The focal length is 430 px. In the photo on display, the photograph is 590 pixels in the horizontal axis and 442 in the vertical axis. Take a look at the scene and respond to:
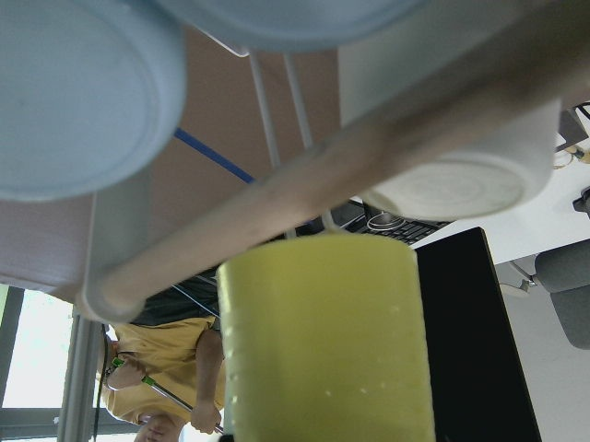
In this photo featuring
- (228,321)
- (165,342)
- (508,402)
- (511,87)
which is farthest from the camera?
(165,342)

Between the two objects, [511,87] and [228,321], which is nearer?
[511,87]

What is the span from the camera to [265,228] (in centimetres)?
9.3

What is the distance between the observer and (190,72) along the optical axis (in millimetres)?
274

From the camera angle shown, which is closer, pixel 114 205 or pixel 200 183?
pixel 114 205

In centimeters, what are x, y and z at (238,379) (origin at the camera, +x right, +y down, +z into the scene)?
(-1.8, 5.1, 13.4)

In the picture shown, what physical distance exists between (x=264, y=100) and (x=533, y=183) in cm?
21.2

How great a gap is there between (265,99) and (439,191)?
0.198m

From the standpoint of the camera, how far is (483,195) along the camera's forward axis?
12.3 cm

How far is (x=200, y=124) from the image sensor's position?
320 mm

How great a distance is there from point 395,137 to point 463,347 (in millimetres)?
415

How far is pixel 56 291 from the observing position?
596 mm

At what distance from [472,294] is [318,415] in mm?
371

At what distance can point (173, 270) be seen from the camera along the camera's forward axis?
0.110 metres

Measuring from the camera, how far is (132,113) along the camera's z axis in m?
0.081

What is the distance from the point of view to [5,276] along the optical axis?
535 mm

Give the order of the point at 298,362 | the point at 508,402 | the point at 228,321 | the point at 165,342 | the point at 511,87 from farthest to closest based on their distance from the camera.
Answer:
the point at 165,342 → the point at 508,402 → the point at 228,321 → the point at 298,362 → the point at 511,87

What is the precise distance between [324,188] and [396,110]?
0.020 meters

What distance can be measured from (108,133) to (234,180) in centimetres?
30.8

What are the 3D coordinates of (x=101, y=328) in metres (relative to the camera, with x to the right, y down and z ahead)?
(-0.288, 0.162, 0.632)

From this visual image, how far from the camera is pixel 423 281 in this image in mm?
487

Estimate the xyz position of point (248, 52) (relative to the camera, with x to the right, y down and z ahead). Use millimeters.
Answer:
(-29, -102, 260)

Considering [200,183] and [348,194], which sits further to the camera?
[200,183]
